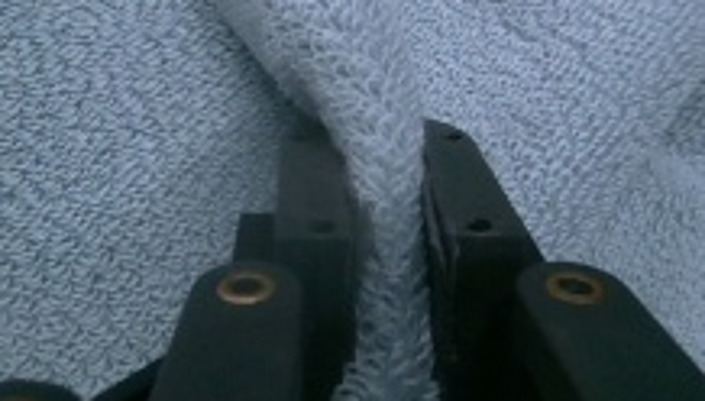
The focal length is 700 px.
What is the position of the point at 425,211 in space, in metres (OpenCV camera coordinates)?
(0.010, 0.001, 0.096)

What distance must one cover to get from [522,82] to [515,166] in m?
0.025

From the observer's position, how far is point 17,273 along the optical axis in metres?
0.107

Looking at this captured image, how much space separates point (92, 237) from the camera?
115mm

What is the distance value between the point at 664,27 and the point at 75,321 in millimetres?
151

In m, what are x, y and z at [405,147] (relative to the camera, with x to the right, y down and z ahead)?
(0.007, -0.008, 0.101)

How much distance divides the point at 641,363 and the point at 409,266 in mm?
36

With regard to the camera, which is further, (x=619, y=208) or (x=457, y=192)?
(x=619, y=208)

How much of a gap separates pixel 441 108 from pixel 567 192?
0.104ft

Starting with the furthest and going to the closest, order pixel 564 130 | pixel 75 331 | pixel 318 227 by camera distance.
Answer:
pixel 564 130, pixel 75 331, pixel 318 227

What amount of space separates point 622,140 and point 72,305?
0.123m

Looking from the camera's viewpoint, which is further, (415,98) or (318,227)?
(415,98)

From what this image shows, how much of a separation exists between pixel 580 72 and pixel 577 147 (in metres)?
0.020

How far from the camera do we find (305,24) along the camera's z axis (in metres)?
0.107

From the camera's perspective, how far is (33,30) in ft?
0.401

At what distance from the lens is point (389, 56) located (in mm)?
112

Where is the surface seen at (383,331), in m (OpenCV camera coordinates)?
(0.004, 0.017, 0.093)

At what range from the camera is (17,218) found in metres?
0.110

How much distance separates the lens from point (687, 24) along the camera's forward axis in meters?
0.179

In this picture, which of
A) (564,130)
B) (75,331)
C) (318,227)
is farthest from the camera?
(564,130)

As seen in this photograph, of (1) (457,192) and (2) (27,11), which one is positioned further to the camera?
(2) (27,11)

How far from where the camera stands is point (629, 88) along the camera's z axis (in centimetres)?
16.7

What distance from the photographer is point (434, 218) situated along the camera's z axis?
0.090 metres
